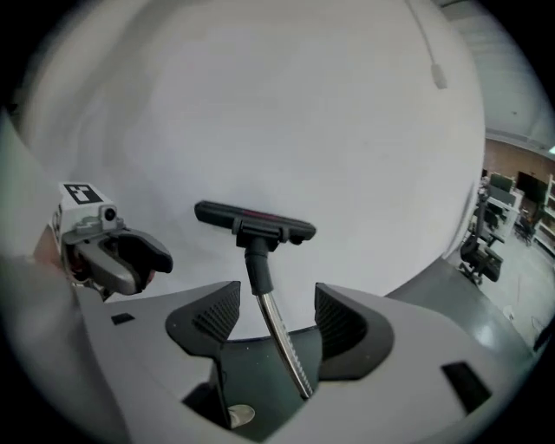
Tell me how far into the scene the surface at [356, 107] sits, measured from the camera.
236 mm.
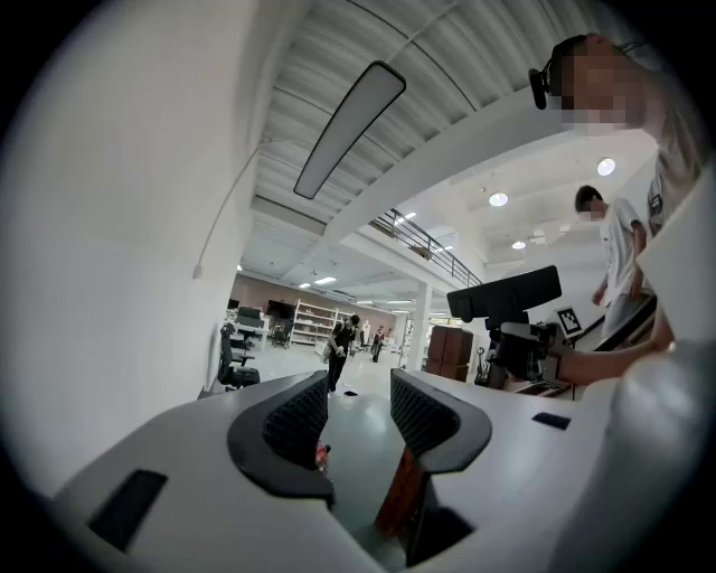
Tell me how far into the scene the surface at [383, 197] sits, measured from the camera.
1500 mm.
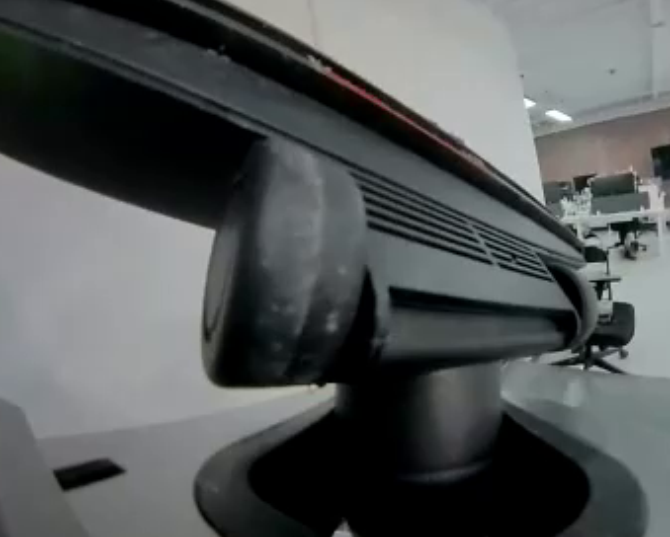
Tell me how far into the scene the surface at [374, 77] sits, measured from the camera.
1087 mm.
